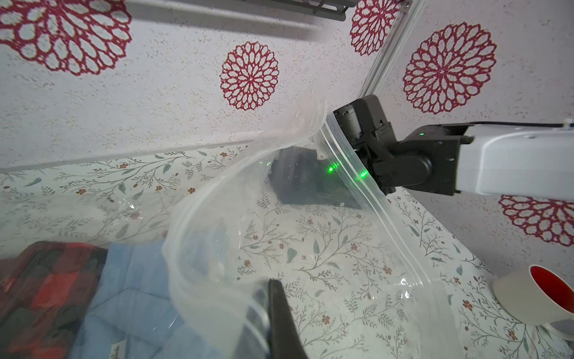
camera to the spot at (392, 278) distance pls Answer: About 40.2 centimetres.
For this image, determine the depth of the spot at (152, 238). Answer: Roughly 36.9 centimetres from the viewpoint.
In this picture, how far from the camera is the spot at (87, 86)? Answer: Its depth is about 39.0 centimetres.
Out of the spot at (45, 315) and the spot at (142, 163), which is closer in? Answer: The spot at (45, 315) is closer.
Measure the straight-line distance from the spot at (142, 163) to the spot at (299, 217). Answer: 38.8 centimetres
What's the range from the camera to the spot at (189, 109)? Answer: Approximately 50.7 centimetres.
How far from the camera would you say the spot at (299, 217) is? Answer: About 45.3 centimetres.
